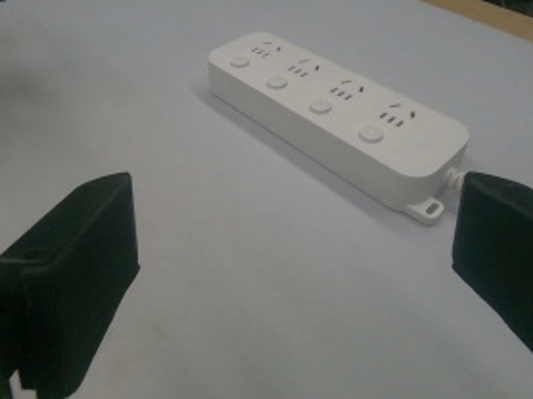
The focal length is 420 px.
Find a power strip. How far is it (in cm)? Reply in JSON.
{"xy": [382, 140], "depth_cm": 25.4}
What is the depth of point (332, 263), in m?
0.230
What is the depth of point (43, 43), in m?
0.428
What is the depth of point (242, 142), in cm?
30.6
